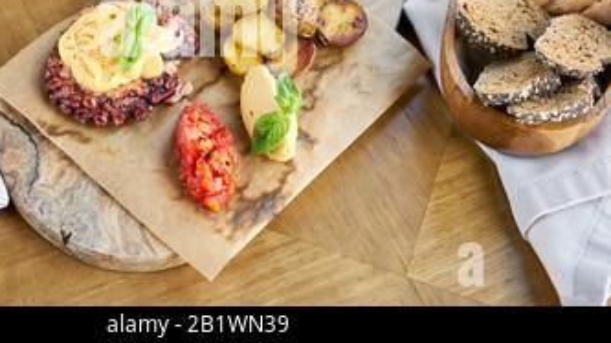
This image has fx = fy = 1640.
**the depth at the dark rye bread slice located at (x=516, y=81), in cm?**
106.7 cm

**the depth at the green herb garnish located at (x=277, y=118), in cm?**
105.5 cm

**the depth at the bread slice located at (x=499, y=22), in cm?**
110.3 cm

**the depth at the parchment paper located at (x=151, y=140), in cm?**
109.5 cm

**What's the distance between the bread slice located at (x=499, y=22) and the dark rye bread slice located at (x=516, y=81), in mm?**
53 mm

